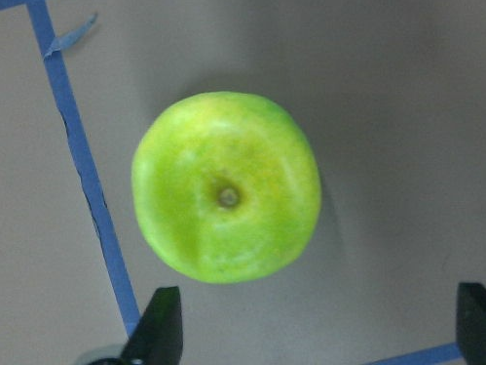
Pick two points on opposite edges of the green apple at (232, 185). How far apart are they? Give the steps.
Real span ≈ 7.8 cm
Edges: (133, 197), (319, 176)
Span in the image = √((319 − 133)² + (197 − 176)²) = 187 px
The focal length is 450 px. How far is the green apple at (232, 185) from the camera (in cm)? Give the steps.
Distance from the camera = focal length × real span ÷ span in the image = 450 × 7.8 ÷ 187 = 18.8 cm
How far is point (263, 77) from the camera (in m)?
0.23
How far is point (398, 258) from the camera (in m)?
0.24
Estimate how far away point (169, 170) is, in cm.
18.1
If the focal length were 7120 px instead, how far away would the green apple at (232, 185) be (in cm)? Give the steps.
Distance from the camera = focal length × real span ÷ span in the image = 7120 × 7.8 ÷ 187 = 297.0 cm
